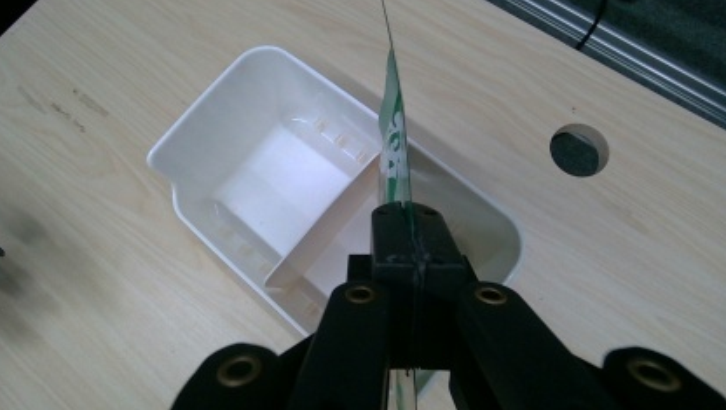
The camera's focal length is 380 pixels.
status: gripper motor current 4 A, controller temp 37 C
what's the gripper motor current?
4 A
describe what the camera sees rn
A black gripper is holding a thin green and white packet over a white two-compartment container on a light wood-grain table.
what's the real distance the tray at pixel (x=205, y=126) to the surface at (x=109, y=163)
Give it in cm.
15.1
Is the surface at (x=503, y=49) at a shallower depth than the surface at (x=330, y=100)?
No.
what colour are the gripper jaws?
The gripper jaws are black.
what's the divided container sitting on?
a wood-grain tabletop
